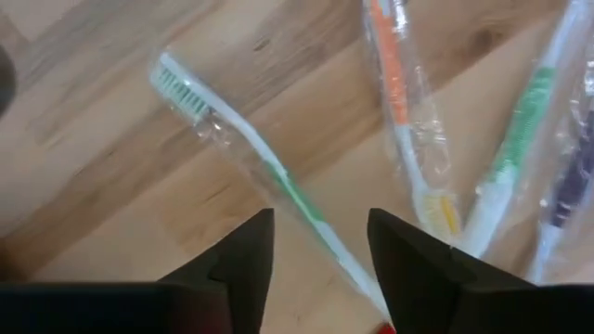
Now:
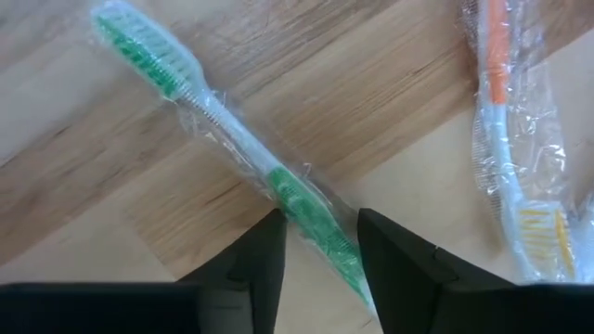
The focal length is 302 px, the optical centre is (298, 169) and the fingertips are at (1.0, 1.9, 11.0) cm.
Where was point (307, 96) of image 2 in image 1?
[273, 123]
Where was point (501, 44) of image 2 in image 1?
[399, 86]
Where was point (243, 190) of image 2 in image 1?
[234, 188]
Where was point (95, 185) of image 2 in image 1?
[133, 186]
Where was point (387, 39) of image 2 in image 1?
[324, 84]
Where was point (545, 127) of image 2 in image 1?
[436, 139]
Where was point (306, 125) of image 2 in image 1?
[275, 142]
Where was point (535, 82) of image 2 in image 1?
[425, 109]
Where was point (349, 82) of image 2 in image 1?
[301, 112]
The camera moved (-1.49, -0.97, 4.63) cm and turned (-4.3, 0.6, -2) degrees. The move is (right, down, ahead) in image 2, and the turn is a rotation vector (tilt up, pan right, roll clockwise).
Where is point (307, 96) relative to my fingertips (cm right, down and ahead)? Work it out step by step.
Same point in image 1: (273, 123)
Lens distortion: small
With the camera's turn undone = (273, 123) rotated by (4.3, -0.6, 2) degrees = (271, 99)
Shift in x = 271 - 307 = -36 px
Pixels from centre = 271 - 298 = -27 px
Depth = (focal length × move right - pixels from centre × move ahead) / shift = (302 × (-1.49) - (-27) × 4.63) / (-36) = (-449.98 - (-125.01)) / (-36) = -324.97 / (-36) = 9.0 cm
Right of the camera = (x - centre x) × depth / focal length = (307 - 298) × 9.0 / 302 = 0.3 cm
Down from the camera = (y - centre y) × depth / focal length = (96 - 169) × 9.0 / 302 = -2.2 cm
Offset = (right, down, depth) - fingertips = (0.3, -2.2, 9.0) - (1.0, 1.9, 11.0) = (-0.7, -4.1, -2.0) cm
Would the fingertips close on that exact spot? no
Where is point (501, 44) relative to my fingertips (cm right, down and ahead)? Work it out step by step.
Same point in image 1: (399, 86)
Lens distortion: small
With the camera's turn undone = (399, 86) rotated by (4.3, -0.6, 2) degrees = (401, 65)
Shift in x = 401 - 501 = -100 px
Pixels from centre = 401 - 298 = 103 px
Depth = (focal length × move right - pixels from centre × move ahead) / shift = (302 × (-1.49) - 103 × 4.63) / (-100) = (-449.98 - 476.89) / (-100) = -926.87 / (-100) = 9.3 cm
Right of the camera = (x - centre x) × depth / focal length = (501 - 298) × 9.3 / 302 = 6.3 cm
Down from the camera = (y - centre y) × depth / focal length = (44 - 169) × 9.3 / 302 = -3.8 cm
Offset = (right, down, depth) - fingertips = (6.3, -3.8, 9.3) - (1.0, 1.9, 11.0) = (5.3, -5.7, -1.7) cm
Would the fingertips close on that exact spot? no
